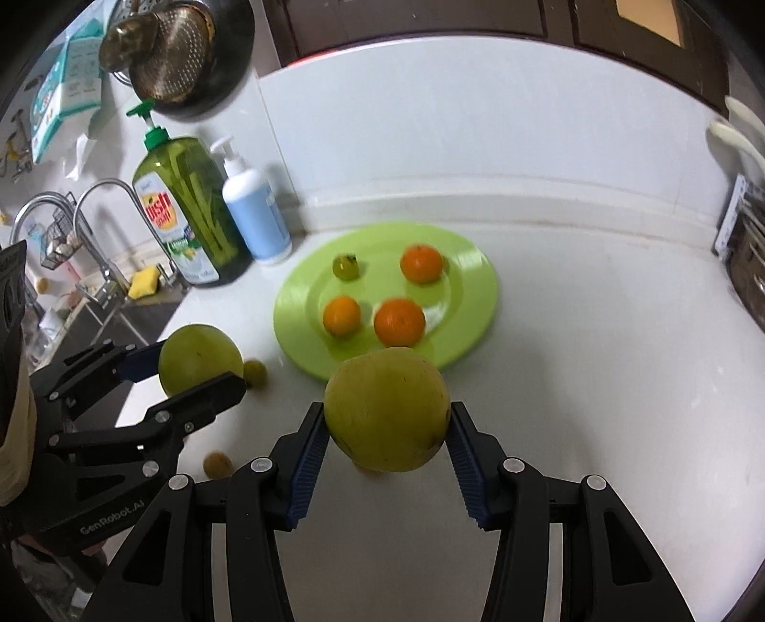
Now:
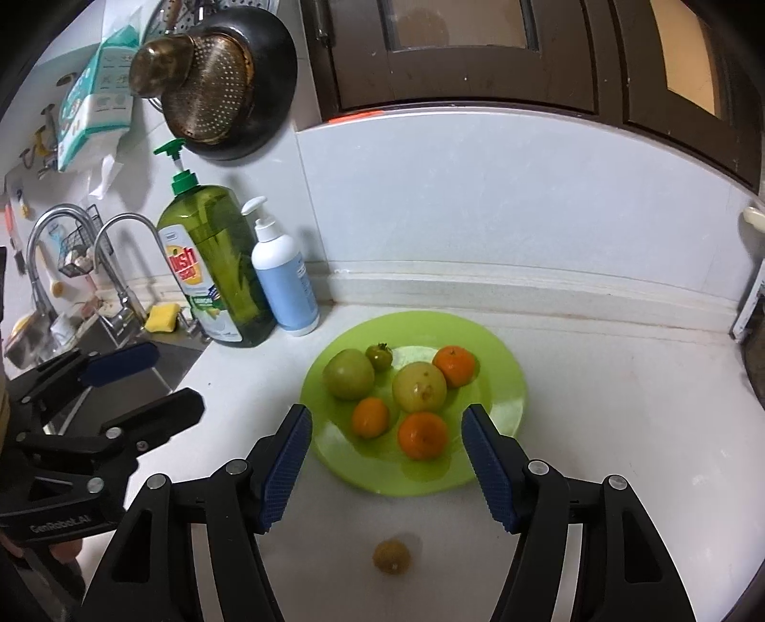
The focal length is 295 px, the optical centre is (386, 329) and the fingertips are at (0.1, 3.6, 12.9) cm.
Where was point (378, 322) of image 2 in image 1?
[347, 240]
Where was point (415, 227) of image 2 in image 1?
[376, 148]
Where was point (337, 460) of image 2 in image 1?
[314, 362]
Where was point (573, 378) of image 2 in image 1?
[548, 279]
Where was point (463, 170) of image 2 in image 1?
[416, 91]
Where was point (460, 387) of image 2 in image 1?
[431, 284]
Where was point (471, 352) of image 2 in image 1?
[437, 249]
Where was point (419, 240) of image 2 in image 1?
[380, 160]
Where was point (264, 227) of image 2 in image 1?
[232, 162]
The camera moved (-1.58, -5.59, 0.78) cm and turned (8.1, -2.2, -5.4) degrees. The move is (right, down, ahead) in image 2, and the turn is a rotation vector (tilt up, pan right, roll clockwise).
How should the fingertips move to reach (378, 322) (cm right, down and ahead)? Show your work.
Match in image 1: (347, 240)
Lens distortion: too large to triangulate
Depth by eye: about 35.6 cm
Right of the camera = (x - centre x) * depth / focal length = (378 - 386) * 35.6 / 295 = -1.0 cm
Down from the camera = (y - centre y) * depth / focal length = (322 - 329) * 35.6 / 295 = -0.8 cm
Offset = (right, down, depth) - fingertips = (-1.0, -0.8, 35.6) - (0.1, 3.6, 12.9) = (-1.1, -4.4, 22.7) cm
If I closed now, would that point be between the fingertips? no
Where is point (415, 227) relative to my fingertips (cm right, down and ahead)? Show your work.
Match in image 1: (376, 148)
Lens distortion: too large to triangulate
Depth by eye: about 34.0 cm
Right of the camera: about 3.5 cm
Down from the camera: about -12.2 cm
Offset = (right, down, depth) - fingertips = (3.5, -12.2, 34.0) - (0.1, 3.6, 12.9) = (3.4, -15.8, 21.1) cm
If I closed now, would that point be between the fingertips? no
